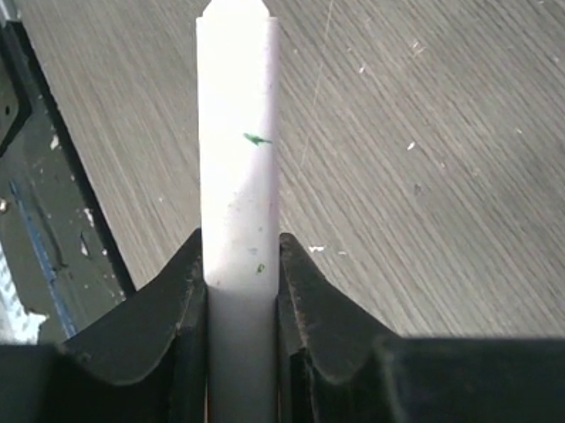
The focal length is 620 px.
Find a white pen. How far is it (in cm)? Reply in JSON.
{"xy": [239, 105], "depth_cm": 9.4}
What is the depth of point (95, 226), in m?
0.349
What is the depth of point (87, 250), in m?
0.356
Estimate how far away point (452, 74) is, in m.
0.202
